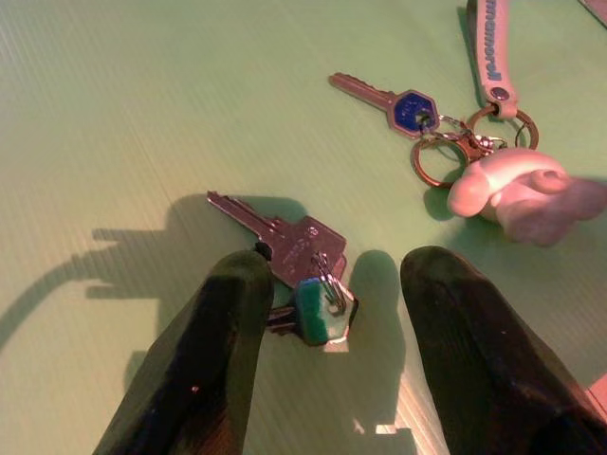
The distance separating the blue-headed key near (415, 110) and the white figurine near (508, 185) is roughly five centimetres.
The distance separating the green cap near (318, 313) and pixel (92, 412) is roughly seven centimetres.
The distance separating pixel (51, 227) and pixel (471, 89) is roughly eighteen centimetres.
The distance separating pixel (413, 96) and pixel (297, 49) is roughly six centimetres.
